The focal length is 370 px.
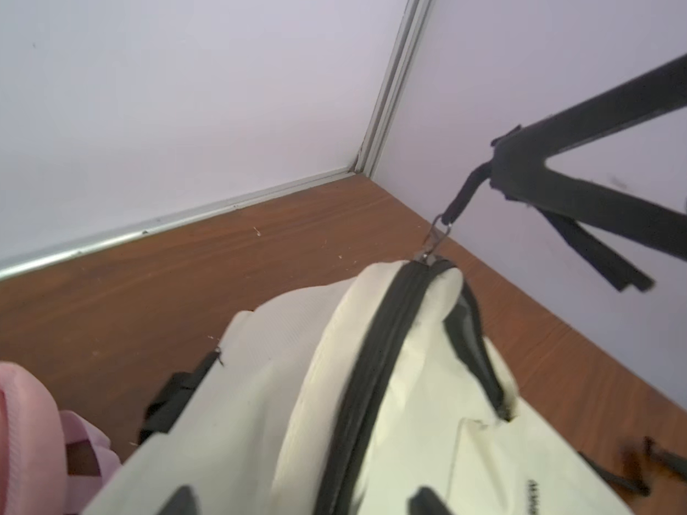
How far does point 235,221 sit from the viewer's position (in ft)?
1.71

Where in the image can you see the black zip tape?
[370, 371]

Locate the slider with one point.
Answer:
(428, 256)

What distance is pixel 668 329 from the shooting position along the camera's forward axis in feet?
1.73

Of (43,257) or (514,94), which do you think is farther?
(514,94)

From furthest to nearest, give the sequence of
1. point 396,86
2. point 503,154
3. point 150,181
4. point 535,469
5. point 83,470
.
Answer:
point 396,86 → point 150,181 → point 535,469 → point 83,470 → point 503,154

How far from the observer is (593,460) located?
1.357 ft

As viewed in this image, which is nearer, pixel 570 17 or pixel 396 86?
pixel 570 17

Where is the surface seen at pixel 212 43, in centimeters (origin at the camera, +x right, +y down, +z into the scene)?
(-15.4, -23.2, 41.5)

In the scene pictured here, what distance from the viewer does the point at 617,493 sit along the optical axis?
0.40 meters

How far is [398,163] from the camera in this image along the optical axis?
713 mm

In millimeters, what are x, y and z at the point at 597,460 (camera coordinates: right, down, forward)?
(264, 201, 423)

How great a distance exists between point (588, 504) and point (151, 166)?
55.3cm

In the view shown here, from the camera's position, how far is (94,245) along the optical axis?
414mm

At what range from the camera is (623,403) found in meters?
0.50

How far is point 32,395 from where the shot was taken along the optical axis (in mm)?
221

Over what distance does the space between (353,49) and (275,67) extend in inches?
5.94

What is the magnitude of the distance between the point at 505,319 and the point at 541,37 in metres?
0.36

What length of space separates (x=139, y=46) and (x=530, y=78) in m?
0.50
